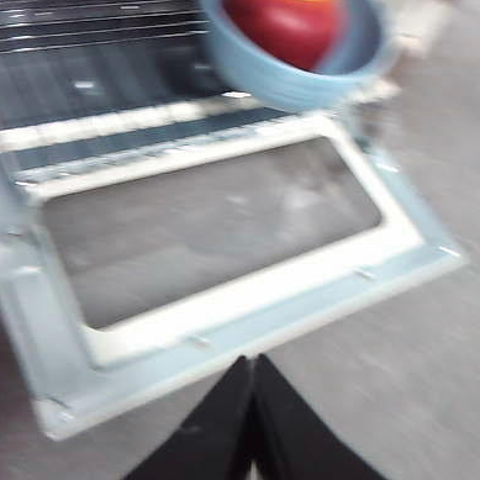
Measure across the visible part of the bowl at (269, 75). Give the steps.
Real size ≈ 11.8 cm
Edge pixels: (207, 33), (382, 11)
Size in the image = √((382 - 207)² + (33 - 11)²) = 176 px
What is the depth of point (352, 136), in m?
0.496
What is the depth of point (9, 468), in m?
0.282
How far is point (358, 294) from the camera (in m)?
0.353
